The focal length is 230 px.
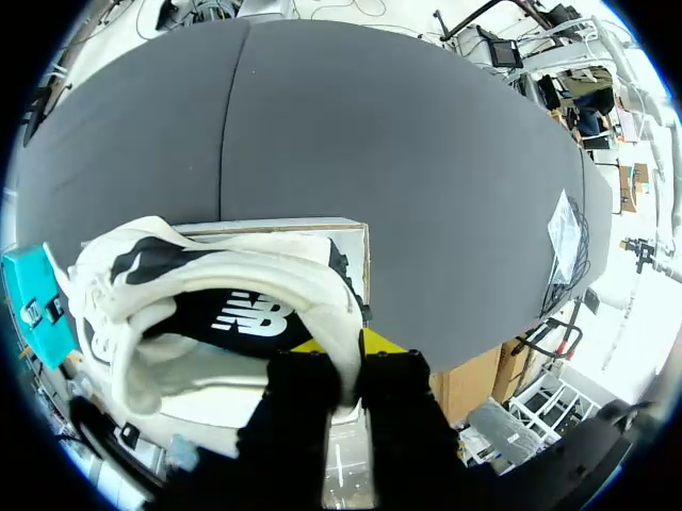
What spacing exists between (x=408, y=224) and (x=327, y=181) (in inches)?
5.41

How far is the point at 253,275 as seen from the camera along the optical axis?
9.4 cm

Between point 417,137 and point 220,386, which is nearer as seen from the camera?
point 220,386

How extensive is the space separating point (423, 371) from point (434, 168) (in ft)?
1.08

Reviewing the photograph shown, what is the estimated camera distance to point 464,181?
344mm

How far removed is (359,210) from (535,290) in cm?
58.7

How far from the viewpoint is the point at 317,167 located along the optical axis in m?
0.29

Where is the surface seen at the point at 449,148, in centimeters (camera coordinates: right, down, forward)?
(17.6, -17.4, 32.6)

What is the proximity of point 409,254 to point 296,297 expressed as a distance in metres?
0.28

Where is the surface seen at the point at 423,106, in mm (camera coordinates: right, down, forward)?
(129, -239, 302)

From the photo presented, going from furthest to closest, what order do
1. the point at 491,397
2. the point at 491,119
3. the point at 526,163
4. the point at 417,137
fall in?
1. the point at 491,397
2. the point at 526,163
3. the point at 491,119
4. the point at 417,137

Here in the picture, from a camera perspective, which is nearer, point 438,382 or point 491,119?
point 491,119

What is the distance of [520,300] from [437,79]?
22.27 inches

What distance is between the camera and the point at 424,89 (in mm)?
296

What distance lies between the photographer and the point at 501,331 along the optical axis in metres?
0.46

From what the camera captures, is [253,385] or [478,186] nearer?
[253,385]

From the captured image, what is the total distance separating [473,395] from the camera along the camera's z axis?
1.19m

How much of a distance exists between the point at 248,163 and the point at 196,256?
0.681ft

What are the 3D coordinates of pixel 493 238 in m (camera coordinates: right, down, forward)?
(0.302, -0.024, 0.386)

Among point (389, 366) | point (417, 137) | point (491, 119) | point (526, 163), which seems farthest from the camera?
point (526, 163)

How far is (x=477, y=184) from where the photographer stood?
0.35 metres

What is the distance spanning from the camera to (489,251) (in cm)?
38.9

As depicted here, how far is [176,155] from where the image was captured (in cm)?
23.2
